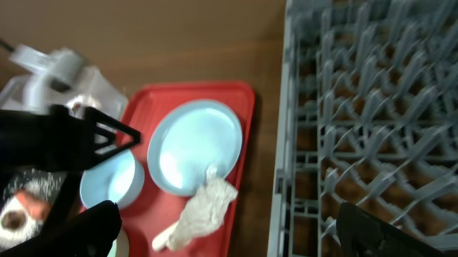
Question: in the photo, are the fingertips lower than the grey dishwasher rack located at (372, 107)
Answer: Yes.

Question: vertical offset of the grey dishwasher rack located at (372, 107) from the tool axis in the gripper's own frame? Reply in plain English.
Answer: The up/down offset of the grey dishwasher rack located at (372, 107) from the tool axis, in the gripper's own frame, is 2.9 cm down.

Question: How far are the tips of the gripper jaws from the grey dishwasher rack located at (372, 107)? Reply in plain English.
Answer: The separation between the fingertips and the grey dishwasher rack located at (372, 107) measures 28.5 cm.

